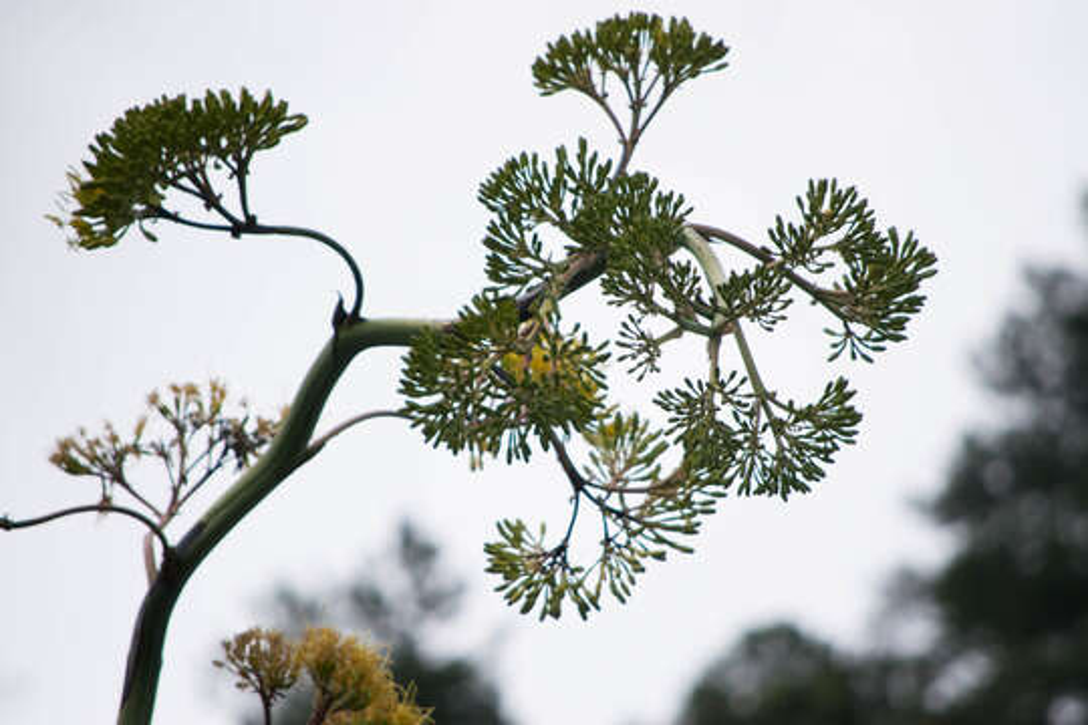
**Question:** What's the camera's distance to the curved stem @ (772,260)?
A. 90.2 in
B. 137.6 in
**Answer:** A. 90.2 in

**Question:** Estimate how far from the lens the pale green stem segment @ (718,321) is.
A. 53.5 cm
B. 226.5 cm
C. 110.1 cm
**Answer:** B. 226.5 cm

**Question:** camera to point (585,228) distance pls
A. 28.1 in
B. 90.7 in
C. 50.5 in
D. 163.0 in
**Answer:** B. 90.7 in

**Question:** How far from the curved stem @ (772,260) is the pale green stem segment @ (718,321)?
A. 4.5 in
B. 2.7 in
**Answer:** A. 4.5 in

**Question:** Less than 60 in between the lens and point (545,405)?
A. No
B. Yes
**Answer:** A. No

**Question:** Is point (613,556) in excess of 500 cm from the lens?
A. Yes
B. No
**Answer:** B. No

